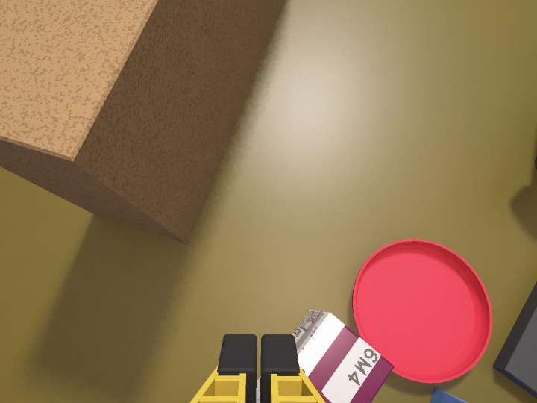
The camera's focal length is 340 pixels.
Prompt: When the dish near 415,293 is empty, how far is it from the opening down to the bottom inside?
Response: 0.8 cm

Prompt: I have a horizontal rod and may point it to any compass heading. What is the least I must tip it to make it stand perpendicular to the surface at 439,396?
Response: 0°

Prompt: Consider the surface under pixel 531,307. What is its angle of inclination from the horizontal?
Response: 89°

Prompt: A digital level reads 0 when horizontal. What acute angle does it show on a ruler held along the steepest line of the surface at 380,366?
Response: 0°

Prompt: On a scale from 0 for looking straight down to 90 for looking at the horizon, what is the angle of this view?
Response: 17°

